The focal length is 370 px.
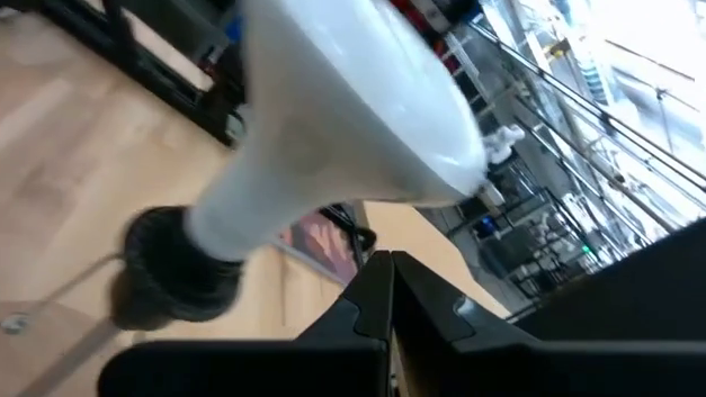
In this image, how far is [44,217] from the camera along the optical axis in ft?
1.053

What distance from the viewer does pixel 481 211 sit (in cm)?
371.8

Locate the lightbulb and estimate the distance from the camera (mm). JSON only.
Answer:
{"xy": [364, 102], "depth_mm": 86}

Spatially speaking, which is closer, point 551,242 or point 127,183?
point 127,183

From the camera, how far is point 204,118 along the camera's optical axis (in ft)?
1.933

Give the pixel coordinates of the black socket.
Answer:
(172, 271)

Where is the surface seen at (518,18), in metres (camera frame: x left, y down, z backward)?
(-2.066, -2.249, -4.507)

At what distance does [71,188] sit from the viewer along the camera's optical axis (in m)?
0.358

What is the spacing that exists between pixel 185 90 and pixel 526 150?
5239 millimetres

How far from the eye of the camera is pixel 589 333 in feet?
3.548

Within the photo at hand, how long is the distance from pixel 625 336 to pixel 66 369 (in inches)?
49.56

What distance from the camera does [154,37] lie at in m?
0.636

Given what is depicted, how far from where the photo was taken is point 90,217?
35.5 centimetres

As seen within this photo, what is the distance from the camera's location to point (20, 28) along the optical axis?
0.426 metres

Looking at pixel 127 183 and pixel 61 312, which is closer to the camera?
pixel 61 312

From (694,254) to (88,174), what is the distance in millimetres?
1383

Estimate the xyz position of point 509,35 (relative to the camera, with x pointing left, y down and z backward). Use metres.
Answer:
(-1.989, -2.075, -4.593)

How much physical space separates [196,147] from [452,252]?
1103mm
